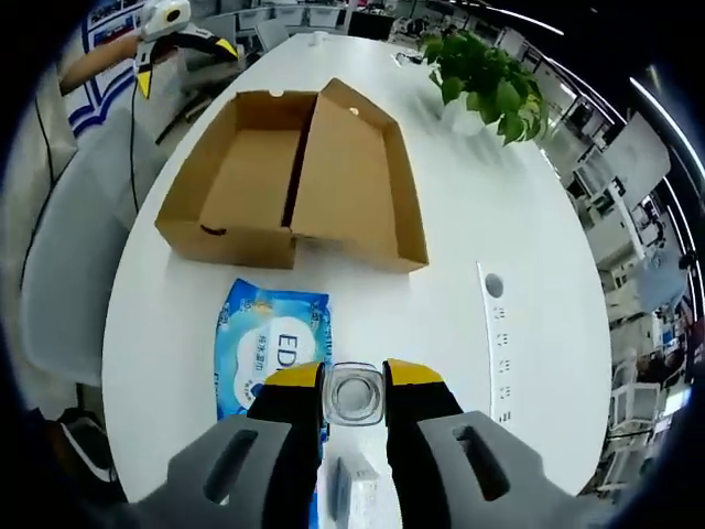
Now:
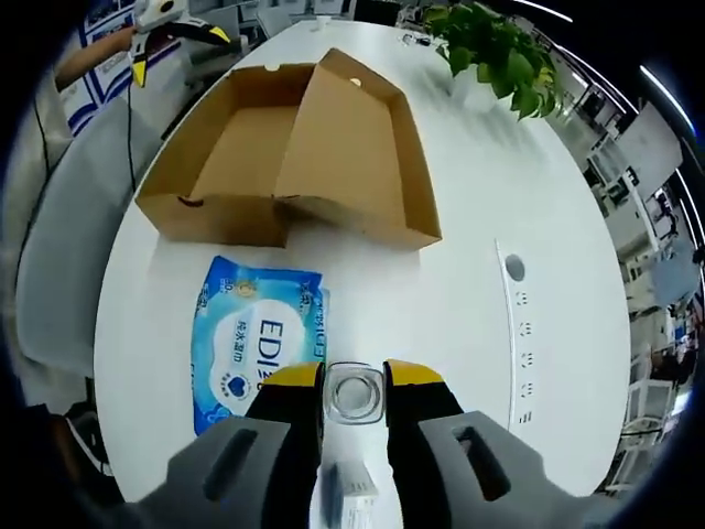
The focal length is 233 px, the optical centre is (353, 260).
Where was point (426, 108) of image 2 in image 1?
[416, 131]
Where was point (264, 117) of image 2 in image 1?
[268, 141]
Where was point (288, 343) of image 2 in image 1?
[302, 353]
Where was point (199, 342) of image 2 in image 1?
[222, 354]
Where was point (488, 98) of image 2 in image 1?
[476, 124]
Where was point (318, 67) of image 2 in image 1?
[321, 97]
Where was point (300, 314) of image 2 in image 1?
[311, 329]
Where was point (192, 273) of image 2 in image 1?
[209, 291]
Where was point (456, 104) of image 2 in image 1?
[445, 126]
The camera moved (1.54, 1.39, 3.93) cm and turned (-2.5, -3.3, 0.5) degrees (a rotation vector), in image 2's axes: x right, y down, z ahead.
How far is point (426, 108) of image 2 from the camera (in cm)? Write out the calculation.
Same point in image 1: (416, 131)
Lens distortion: too large to triangulate
Depth by eye ≈ 39.8 cm
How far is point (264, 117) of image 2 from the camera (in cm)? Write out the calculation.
Same point in image 1: (268, 141)
Lens distortion: too large to triangulate
Depth by eye ≈ 32.4 cm
